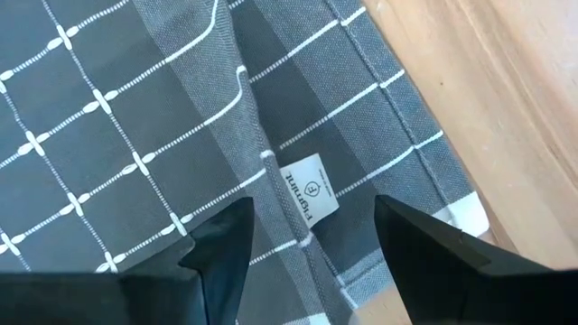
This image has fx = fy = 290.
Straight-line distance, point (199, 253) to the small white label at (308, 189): 2.6in.
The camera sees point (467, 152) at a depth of 4.7in.
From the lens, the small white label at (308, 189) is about 4.9in away.
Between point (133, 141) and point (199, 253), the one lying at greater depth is point (133, 141).
